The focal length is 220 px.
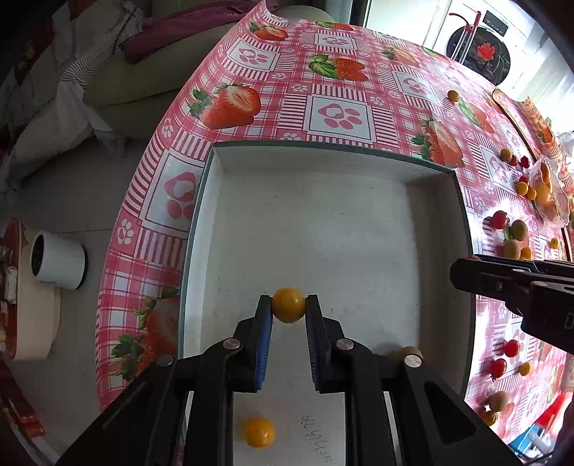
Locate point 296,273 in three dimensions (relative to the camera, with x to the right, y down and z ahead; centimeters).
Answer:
(0.5, 2.1, 15.9)

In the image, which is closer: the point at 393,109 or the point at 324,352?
the point at 324,352

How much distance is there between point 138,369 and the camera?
12.5 centimetres

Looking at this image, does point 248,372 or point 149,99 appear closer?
point 248,372

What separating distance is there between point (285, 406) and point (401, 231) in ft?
0.544

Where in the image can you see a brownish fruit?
(407, 353)

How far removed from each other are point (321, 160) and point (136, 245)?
0.158 m

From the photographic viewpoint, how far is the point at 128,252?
131 mm

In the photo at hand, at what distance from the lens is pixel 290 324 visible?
14.9 cm

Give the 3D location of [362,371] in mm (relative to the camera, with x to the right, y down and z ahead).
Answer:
(25, 43, 63)

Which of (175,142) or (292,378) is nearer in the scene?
(292,378)

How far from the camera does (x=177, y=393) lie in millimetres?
59

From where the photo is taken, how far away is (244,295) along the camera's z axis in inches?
6.11

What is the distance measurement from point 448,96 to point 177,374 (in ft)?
1.490

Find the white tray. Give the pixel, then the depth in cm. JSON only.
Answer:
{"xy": [323, 222], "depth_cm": 17.0}

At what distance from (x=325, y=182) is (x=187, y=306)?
0.142 metres

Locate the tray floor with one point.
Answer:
(315, 437)

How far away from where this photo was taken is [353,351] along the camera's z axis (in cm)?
7.4

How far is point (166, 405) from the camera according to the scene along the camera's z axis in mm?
47

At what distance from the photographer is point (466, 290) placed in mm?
96
